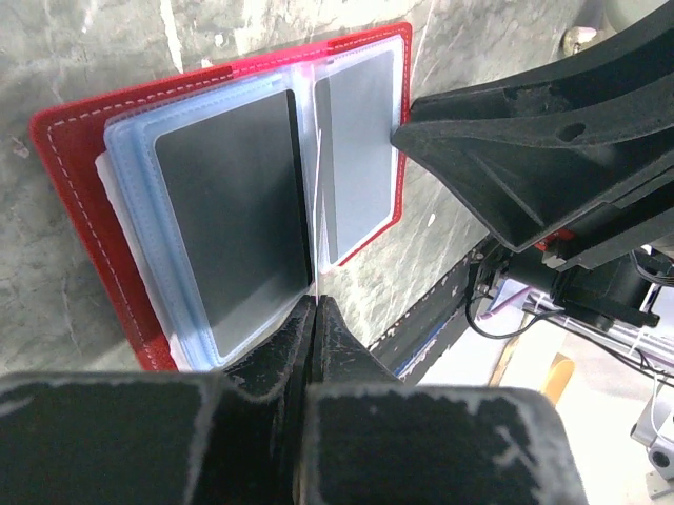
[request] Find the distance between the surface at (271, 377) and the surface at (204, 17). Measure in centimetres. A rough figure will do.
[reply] 10 centimetres.
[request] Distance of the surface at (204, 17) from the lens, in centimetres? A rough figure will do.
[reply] 12 centimetres.
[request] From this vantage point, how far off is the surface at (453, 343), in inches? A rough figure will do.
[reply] 18 inches.
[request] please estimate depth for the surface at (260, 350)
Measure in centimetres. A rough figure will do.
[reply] 9 centimetres.
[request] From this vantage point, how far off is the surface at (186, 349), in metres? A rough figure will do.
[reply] 0.14 metres.
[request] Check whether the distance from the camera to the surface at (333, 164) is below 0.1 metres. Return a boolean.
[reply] False
